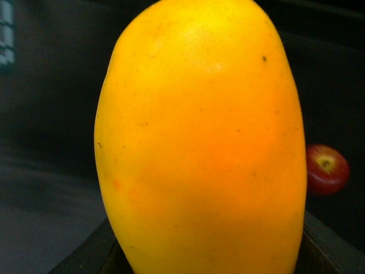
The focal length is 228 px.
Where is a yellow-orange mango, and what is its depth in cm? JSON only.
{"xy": [199, 148], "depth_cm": 5.6}
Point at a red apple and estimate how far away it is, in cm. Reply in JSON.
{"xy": [327, 168], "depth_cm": 32.1}
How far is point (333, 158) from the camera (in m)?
0.325
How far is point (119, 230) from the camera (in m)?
0.066
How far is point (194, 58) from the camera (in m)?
0.056
